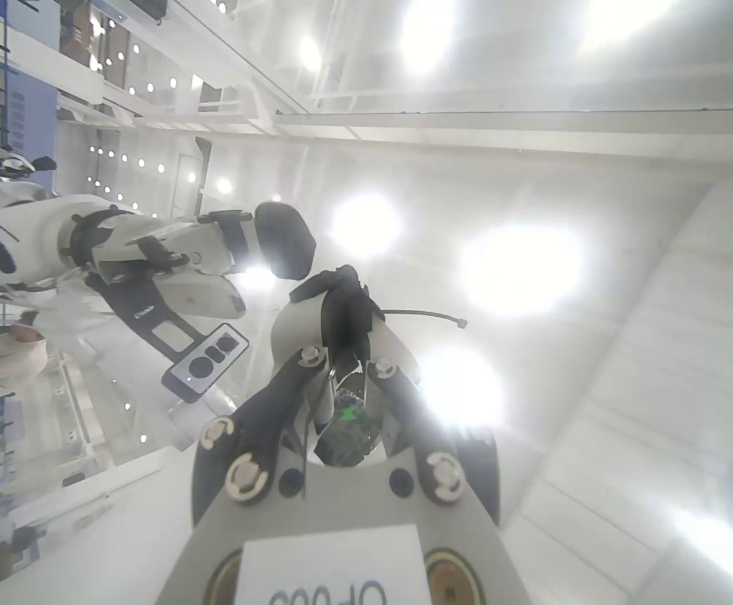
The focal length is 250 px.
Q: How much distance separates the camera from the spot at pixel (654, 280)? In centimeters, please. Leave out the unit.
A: 161.5
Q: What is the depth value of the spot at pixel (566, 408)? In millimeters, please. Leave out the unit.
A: 1876
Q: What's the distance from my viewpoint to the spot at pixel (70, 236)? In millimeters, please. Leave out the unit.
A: 217
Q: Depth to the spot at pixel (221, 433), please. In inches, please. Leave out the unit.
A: 2.9
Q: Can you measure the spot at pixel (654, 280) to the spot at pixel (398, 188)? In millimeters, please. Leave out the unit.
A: 2065
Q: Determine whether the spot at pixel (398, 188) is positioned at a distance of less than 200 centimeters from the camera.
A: no
